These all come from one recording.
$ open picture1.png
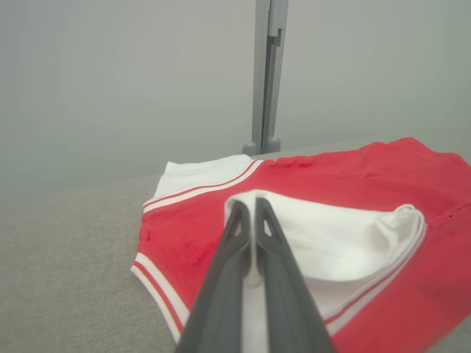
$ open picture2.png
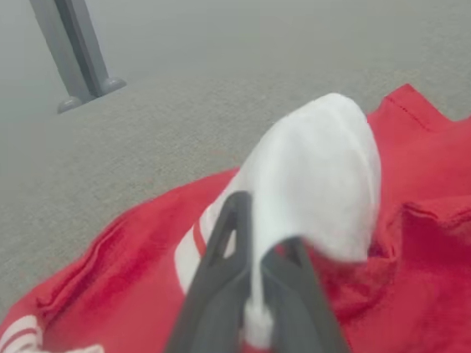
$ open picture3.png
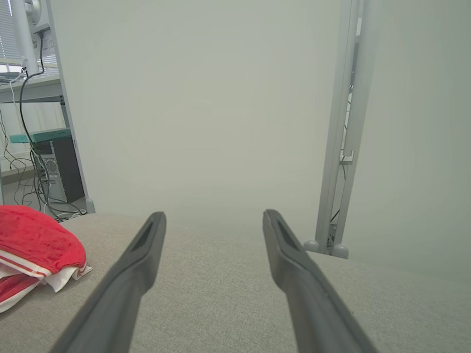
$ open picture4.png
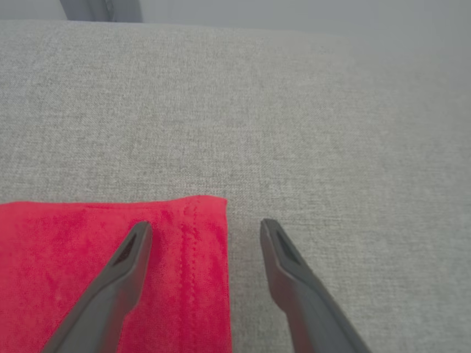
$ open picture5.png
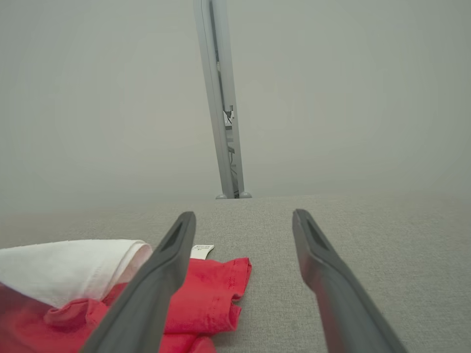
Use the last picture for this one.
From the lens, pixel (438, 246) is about 27 cm away.
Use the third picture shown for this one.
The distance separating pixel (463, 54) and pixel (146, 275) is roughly 70 cm.
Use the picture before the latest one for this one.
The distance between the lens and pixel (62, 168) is 11 cm.
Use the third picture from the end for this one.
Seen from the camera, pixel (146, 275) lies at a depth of 8 cm.
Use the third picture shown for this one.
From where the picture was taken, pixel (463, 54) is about 51 cm away.
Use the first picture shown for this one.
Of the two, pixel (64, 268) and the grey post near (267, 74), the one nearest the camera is pixel (64, 268).
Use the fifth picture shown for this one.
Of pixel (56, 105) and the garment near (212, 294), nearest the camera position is the garment near (212, 294).
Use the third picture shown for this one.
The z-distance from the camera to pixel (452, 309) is 30 cm.
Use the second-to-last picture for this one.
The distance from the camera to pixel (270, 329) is 9 cm.
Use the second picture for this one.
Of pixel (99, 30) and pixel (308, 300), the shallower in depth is pixel (308, 300).
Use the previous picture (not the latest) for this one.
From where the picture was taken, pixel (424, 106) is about 16 cm away.
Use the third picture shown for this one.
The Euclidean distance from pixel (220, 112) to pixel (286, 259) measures 67 cm.
